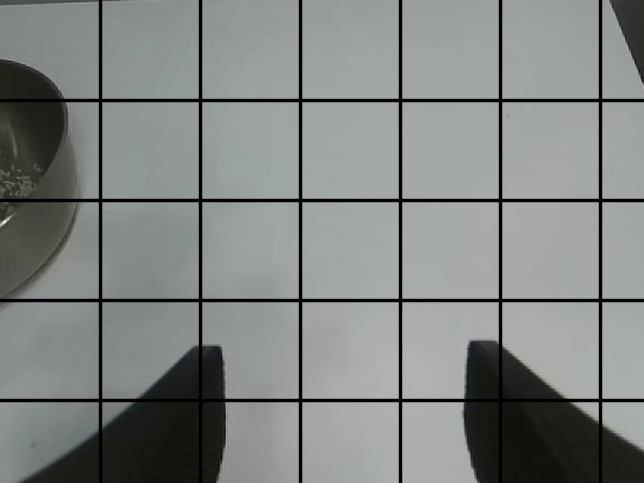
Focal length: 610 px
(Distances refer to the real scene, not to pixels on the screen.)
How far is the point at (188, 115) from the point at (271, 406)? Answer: About 263 mm, straight-line.
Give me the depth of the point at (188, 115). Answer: Approximately 493 mm.
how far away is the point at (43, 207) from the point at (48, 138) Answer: They're about 82 mm apart.
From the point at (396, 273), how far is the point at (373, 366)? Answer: Straight line: 67 mm.
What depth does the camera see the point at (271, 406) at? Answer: Maybe 330 mm.
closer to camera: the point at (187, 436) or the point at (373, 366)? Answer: Pretty sure it's the point at (187, 436).
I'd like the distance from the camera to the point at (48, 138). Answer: 427 mm.
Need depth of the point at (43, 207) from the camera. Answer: Somewhere near 367 mm.
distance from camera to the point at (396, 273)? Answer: Close to 383 mm.
